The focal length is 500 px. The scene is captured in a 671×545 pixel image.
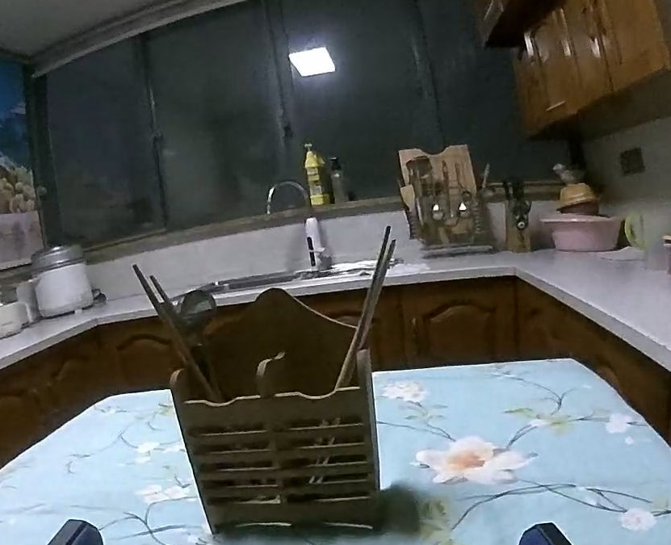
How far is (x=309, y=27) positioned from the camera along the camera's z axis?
2.214 metres

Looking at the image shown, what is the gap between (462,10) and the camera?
2.147m

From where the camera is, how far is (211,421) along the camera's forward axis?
343 millimetres

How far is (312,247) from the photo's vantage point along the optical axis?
2039 mm

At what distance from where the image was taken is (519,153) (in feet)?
7.120

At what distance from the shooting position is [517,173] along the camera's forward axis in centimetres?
217.2

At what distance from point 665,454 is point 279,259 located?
1888 millimetres

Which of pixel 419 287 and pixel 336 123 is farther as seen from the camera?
pixel 336 123

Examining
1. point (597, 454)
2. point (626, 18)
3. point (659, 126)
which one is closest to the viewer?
point (597, 454)

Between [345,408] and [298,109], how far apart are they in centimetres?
211.5

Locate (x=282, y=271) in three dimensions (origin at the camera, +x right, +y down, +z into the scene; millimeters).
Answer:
(-229, -5, 2160)

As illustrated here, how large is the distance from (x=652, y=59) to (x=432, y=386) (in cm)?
94.1

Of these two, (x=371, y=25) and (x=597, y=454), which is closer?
(x=597, y=454)

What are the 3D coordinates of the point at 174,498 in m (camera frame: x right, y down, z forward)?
(-0.152, 0.207, 0.412)

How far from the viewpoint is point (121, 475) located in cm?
46.9

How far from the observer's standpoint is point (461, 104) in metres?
2.189

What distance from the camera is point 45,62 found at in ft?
7.447

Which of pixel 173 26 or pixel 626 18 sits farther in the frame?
pixel 173 26

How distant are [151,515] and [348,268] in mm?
1637

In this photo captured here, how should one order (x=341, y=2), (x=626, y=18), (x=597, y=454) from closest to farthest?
(x=597, y=454) < (x=626, y=18) < (x=341, y=2)

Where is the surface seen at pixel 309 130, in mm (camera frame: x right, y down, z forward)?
(-112, -668, 2263)

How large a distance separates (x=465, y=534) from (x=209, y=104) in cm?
233.0

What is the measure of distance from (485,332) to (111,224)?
6.129 ft
